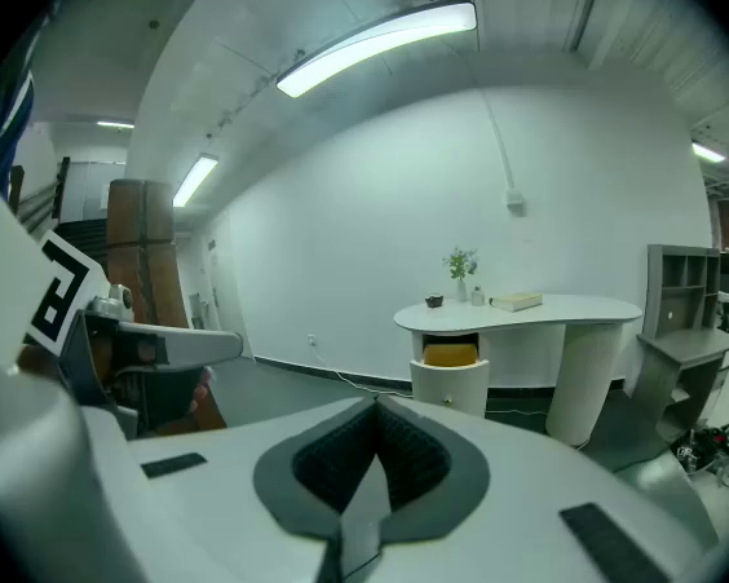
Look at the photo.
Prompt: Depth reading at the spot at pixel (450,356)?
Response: 82 cm.

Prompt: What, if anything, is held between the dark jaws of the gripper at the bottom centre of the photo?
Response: The gripper is not holding anything.

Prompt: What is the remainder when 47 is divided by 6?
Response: The remainder is 5.

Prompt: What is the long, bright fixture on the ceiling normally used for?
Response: Lighting the room

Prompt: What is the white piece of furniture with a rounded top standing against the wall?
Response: It is a desk.

